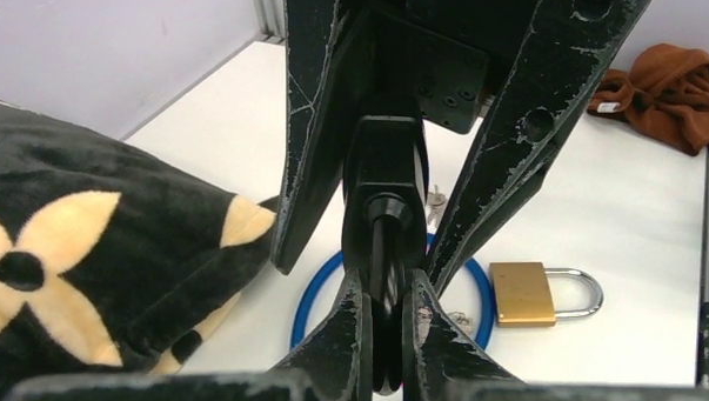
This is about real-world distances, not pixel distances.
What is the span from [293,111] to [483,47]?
59 millimetres

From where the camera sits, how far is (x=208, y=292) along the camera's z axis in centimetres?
42.8

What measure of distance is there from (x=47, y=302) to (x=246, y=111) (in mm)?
428

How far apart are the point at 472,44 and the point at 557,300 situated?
1.200 ft

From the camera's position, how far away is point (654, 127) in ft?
1.984

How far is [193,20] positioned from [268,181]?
1.134ft

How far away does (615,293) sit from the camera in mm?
452

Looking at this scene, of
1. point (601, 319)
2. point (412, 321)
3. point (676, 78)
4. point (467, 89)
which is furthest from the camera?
point (676, 78)

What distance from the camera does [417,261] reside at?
145 mm

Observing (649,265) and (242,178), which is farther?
(242,178)

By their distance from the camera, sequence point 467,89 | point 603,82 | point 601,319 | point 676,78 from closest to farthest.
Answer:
point 467,89, point 601,319, point 676,78, point 603,82

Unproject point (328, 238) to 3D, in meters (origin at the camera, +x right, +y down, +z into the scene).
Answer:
(-0.026, 0.040, 0.542)

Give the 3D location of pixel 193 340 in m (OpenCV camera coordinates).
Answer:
(-0.139, 0.122, 0.449)

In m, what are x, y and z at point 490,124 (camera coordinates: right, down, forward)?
(0.036, -0.020, 0.131)

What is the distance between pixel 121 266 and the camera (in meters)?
0.391

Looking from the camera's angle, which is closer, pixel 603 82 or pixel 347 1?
pixel 347 1

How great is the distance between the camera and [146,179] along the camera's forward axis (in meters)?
0.424

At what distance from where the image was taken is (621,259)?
18.87 inches

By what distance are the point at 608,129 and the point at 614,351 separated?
327 mm

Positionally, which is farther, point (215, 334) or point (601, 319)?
point (215, 334)

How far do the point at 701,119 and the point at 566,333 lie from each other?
1.172ft

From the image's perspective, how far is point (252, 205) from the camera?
1.568 ft

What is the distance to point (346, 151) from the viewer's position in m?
0.173
